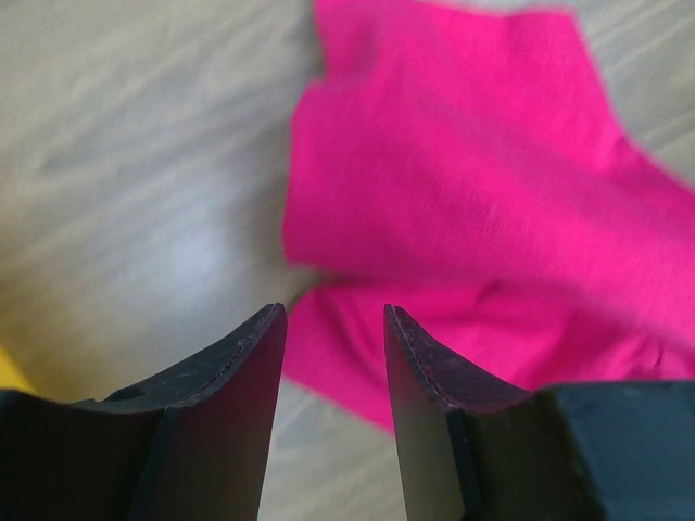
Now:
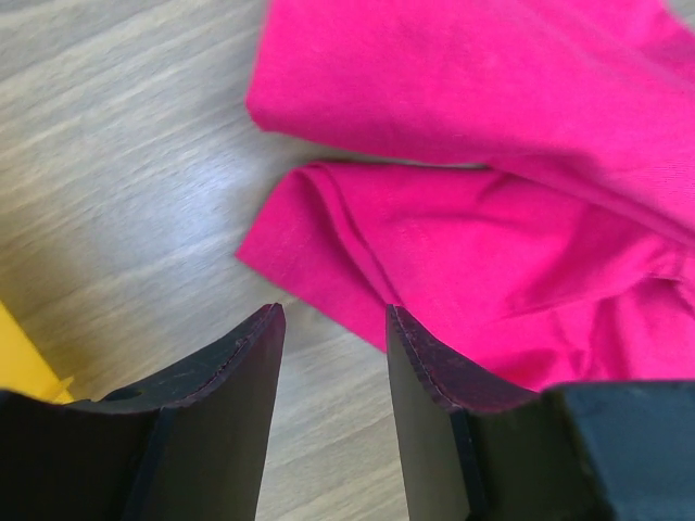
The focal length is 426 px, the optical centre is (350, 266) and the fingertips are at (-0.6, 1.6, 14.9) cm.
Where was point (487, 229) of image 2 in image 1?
[485, 330]
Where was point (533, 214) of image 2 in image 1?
[527, 315]
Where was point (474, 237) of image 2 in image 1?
[473, 337]
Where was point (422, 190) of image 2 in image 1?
[428, 299]
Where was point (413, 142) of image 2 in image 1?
[422, 269]
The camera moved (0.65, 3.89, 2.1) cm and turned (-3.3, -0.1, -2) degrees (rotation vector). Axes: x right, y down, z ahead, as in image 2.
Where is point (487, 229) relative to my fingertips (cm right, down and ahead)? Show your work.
Match in image 1: (485, 330)
Lens distortion: small
With the camera's turn undone = (485, 330) rotated by (3.3, 0.1, 2) degrees = (483, 310)
Parallax in y = 310 − 229 = 81 px
Pixels from centre = 310 − 266 = 44 px
Depth = (focal length × move down − pixels from centre × move ahead) ÷ parallax = (426 × 3.89 − 44 × 2.1) ÷ 81 = (1657.14 − 92.4) ÷ 81 = 1564.74 ÷ 81 = 19.3 cm
Right of the camera = (x − centre x) × depth ÷ focal length = (487 − 350) × 19.3 ÷ 426 = 6.2 cm
Down from the camera = (y − centre y) × depth ÷ focal length = (229 − 266) × 19.3 ÷ 426 = -1.7 cm
From the fingertips = (right, down, depth) − fingertips = (6.2, -1.7, 19.3) − (-0.6, 1.6, 14.9) = (6.8, -3.3, 4.4) cm
Would closing now pinch that exact spot? no
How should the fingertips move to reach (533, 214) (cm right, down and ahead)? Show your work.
Match in image 1: (527, 315)
Lens distortion: small
With the camera's turn undone = (527, 315) rotated by (3.3, 0.1, 2) degrees = (526, 296)
Parallax in y = 296 − 214 = 82 px
Pixels from centre = 296 − 266 = 30 px
Depth = (focal length × move down − pixels from centre × move ahead) ÷ parallax = (426 × 3.89 − 30 × 2.1) ÷ 82 = (1657.14 − 63) ÷ 82 = 1594.14 ÷ 82 = 19.4 cm
Right of the camera = (x − centre x) × depth ÷ focal length = (533 − 350) × 19.4 ÷ 426 = 8.3 cm
Down from the camera = (y − centre y) × depth ÷ focal length = (214 − 266) × 19.4 ÷ 426 = -2.4 cm
From the fingertips = (right, down, depth) − fingertips = (8.3, -2.4, 19.4) − (-0.6, 1.6, 14.9) = (8.9, -4.0, 4.5) cm
Would closing now pinch that exact spot? no
